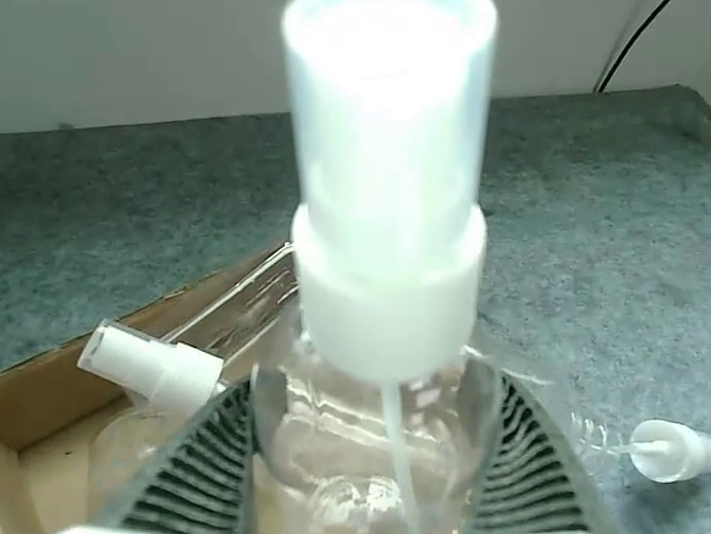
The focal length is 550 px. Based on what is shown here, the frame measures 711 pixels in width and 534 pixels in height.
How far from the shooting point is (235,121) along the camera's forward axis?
1.281ft

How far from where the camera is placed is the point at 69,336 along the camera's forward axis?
25.9cm

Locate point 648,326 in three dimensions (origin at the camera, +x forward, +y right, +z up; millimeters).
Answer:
(285, 154, -31)

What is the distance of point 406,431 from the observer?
0.313 feet

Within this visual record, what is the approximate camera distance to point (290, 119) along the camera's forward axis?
0.398 metres

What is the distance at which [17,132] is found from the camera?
1.199 ft

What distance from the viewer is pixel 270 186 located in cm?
34.4

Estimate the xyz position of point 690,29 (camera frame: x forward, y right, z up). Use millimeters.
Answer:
(434, 270, 191)

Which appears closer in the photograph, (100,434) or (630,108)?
(100,434)

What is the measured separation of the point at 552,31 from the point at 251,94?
229mm

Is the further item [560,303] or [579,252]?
[579,252]

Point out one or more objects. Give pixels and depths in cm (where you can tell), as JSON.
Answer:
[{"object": "bottle", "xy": [381, 304]}, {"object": "cardboard box", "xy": [45, 402], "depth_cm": 21.5}]

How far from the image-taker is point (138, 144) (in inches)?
14.31

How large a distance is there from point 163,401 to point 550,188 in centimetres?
28.0

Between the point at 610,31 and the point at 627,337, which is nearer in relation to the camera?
the point at 627,337

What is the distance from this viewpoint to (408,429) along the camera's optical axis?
9.6cm

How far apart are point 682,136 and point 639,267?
169 mm

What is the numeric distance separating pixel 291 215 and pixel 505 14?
218 mm
